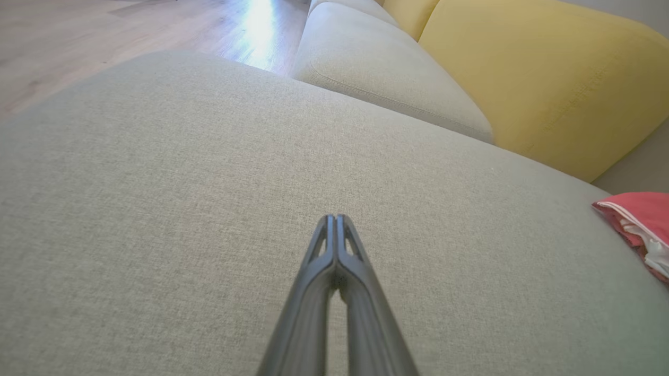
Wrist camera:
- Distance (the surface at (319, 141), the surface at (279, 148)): 4.9 cm
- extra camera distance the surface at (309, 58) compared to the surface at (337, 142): 36.2 cm
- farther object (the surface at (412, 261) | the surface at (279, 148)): the surface at (279, 148)
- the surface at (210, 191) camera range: 20.0 cm
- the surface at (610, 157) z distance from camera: 66.9 cm
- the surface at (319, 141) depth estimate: 29.0 cm
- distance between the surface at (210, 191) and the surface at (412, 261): 17.1 cm
